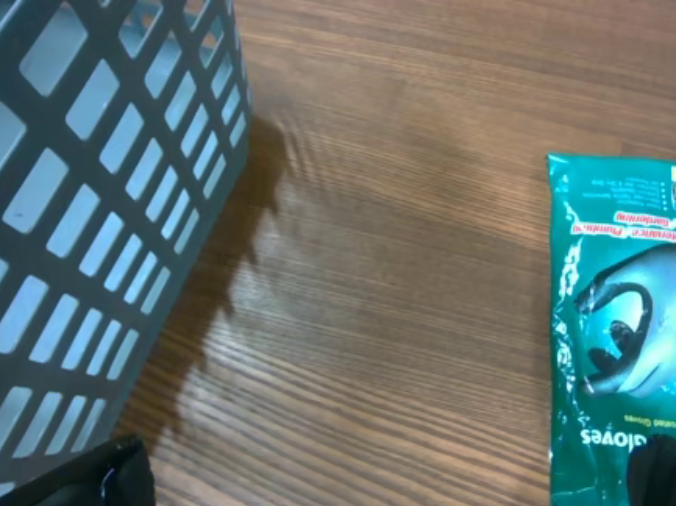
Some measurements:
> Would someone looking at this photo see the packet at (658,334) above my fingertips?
yep
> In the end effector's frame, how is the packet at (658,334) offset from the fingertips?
right: 15.6 centimeters, then down: 8.8 centimeters, then forward: 18.6 centimeters
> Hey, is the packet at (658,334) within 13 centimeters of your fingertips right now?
nope
